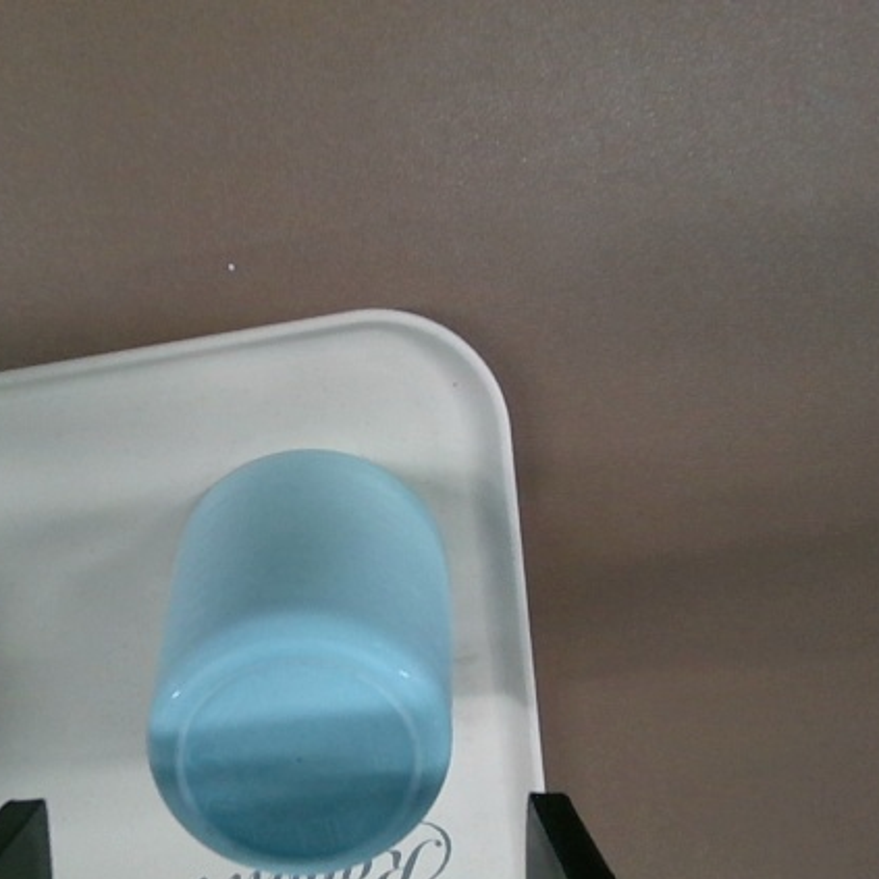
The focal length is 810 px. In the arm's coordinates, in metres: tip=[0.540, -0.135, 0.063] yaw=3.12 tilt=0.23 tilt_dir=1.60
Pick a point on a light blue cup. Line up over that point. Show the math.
Light blue cup: pixel (306, 655)
Where the gripper would land: (292, 812)
Error right in the image ≈ 0.005 m
Error up in the image ≈ 0.043 m
Image right, in the arm's axes = (cos(yaw), sin(yaw)) = (cos(3.12), sin(3.12)) = (-1.000, 0.022)
Image up, in the arm's axes = (-sin(yaw), cos(yaw)) = (-0.022, -1.000)
Move = error right × image right + error up × image up = 0.005 × (-1.000, 0.022) + 0.043 × (-0.022, -1.000) = (-0.006, -0.043) m
New position = tip + move = (0.540, -0.135) + (-0.006, -0.043) = (0.534, -0.178) m
Distance to move = √((-0.006)² + (-0.043)²) = 0.043 m
Lined up to begin with (within 0.02 m)? 0.043 ≥ 0.02, so no
